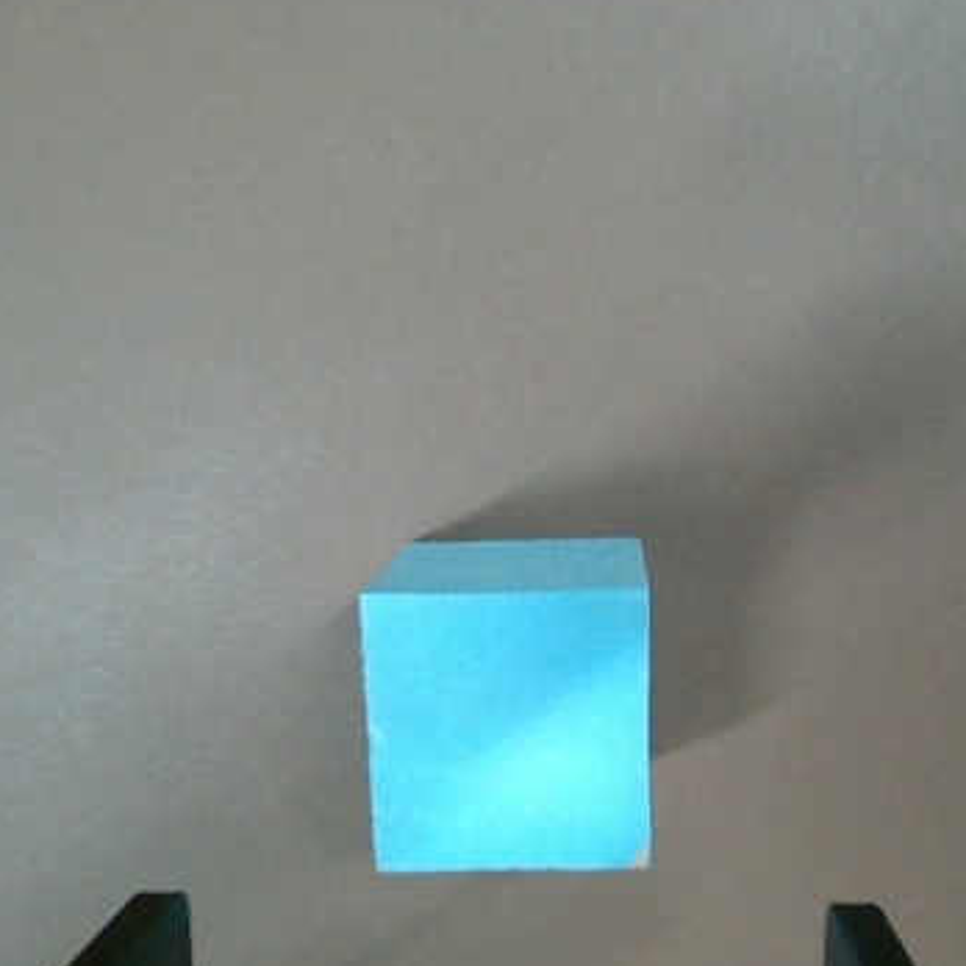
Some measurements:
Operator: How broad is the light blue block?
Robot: 2.3 inches
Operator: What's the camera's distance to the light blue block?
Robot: 8.7 inches
